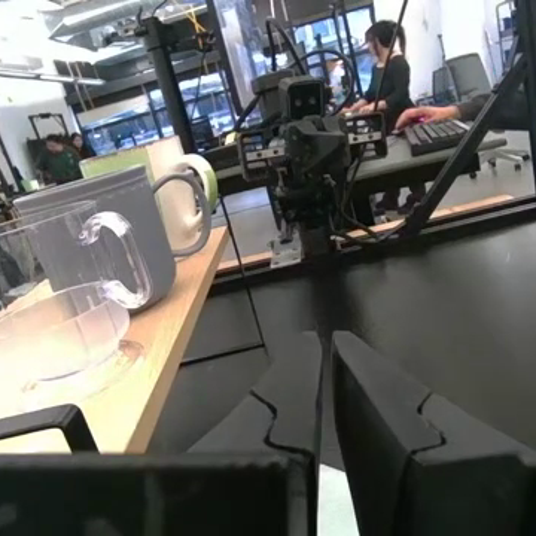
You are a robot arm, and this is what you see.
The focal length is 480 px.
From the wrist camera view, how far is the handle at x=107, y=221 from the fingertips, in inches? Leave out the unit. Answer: 5.6
